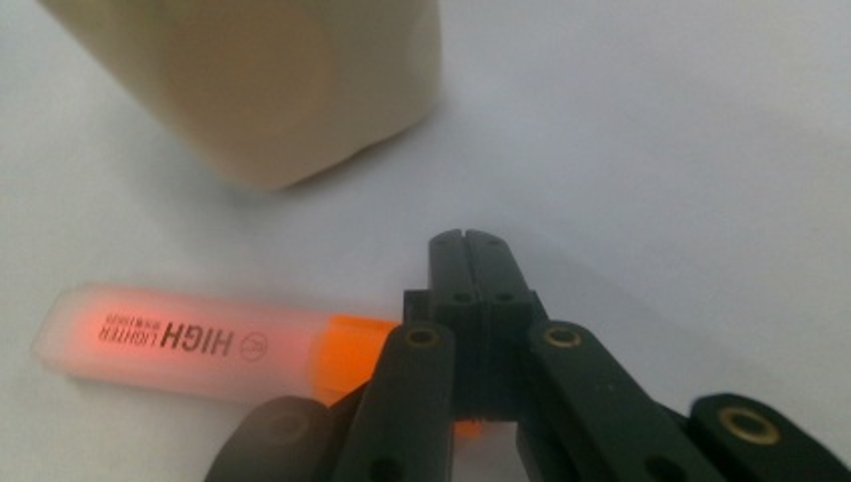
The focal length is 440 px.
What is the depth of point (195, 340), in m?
0.11
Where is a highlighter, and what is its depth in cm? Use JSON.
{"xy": [239, 352], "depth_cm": 10.7}
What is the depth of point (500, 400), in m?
0.08
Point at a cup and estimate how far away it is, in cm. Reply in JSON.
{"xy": [286, 81], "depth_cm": 10.3}
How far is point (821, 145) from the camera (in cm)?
12.7
